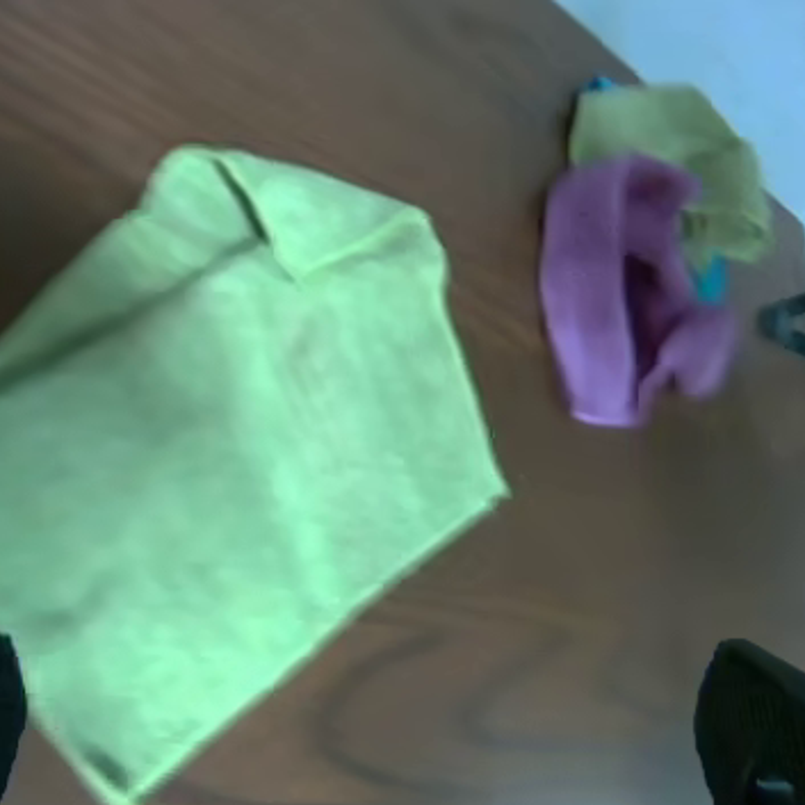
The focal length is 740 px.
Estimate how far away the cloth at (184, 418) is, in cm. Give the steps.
Real size ≈ 20.1 cm
Edge pixels: (60, 276), (354, 612)
Apparent size = √((354 - 60)² + (612 - 276)²) = 446 px
Distance from the camera = focal length × real size / apparent size = 740 × 20.1 / 446 = 33.3 cm
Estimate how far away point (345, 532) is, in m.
0.364
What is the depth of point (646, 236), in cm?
52.8
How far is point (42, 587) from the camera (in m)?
0.265
